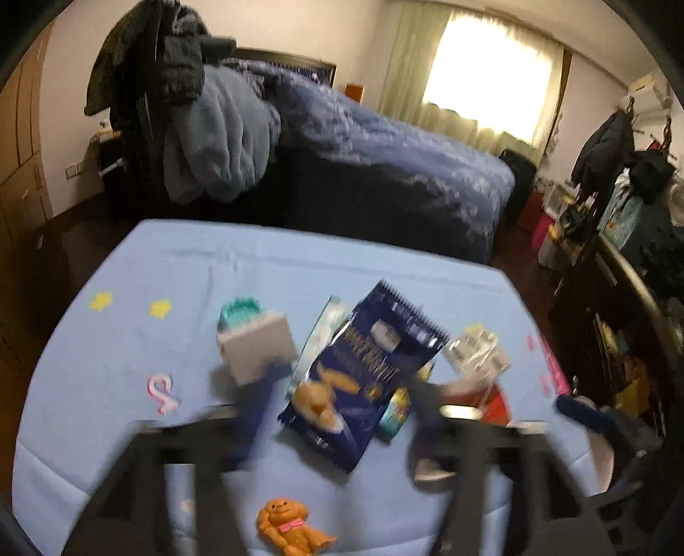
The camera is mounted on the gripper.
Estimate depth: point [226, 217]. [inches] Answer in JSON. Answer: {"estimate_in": 26.4}
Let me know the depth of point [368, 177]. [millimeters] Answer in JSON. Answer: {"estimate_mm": 593}
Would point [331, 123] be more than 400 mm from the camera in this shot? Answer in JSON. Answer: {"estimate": true}
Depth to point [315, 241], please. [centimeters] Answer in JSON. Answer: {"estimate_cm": 32.7}
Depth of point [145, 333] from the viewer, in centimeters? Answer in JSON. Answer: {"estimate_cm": 18.0}
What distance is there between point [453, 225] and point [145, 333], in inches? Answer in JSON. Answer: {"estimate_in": 22.7}
